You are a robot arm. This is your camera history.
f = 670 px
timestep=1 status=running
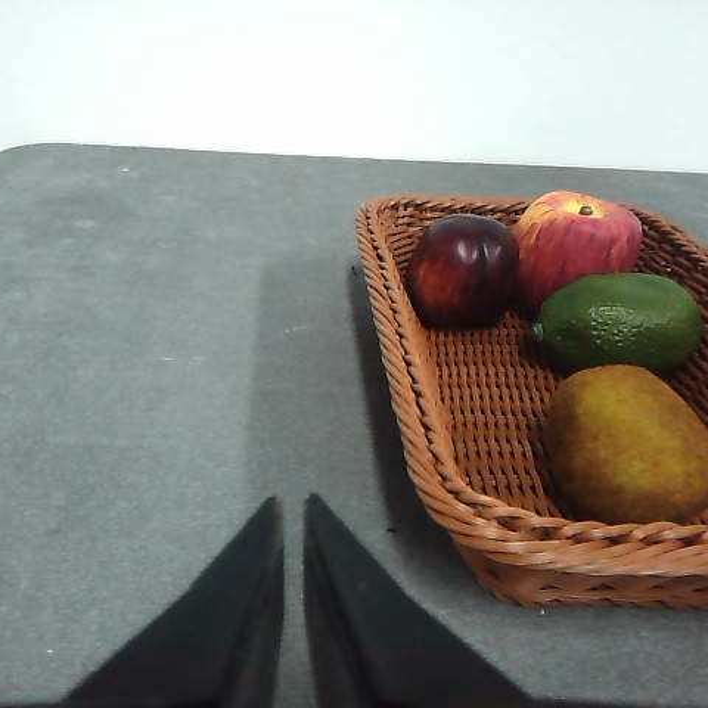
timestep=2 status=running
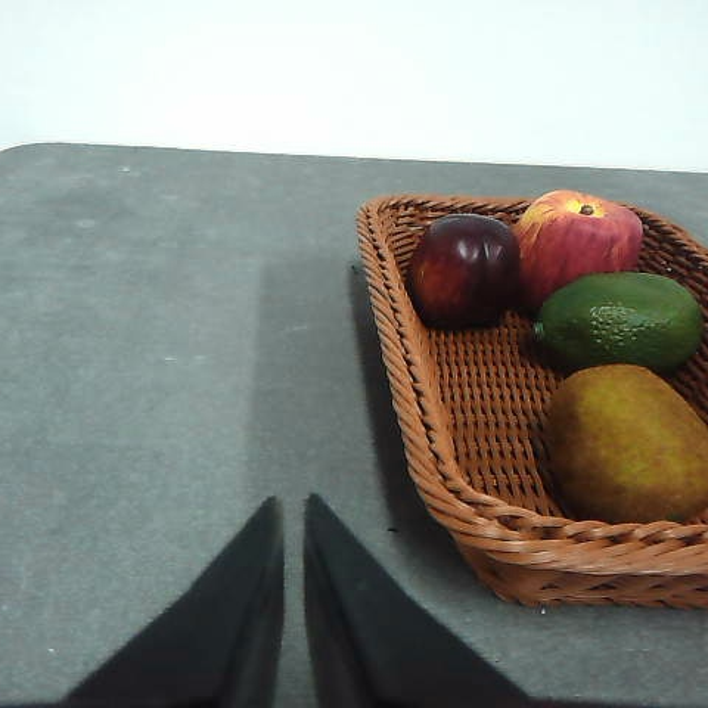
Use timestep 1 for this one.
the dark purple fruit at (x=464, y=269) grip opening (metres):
0.060
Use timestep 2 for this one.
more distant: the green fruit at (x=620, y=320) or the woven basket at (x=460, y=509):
green fruit
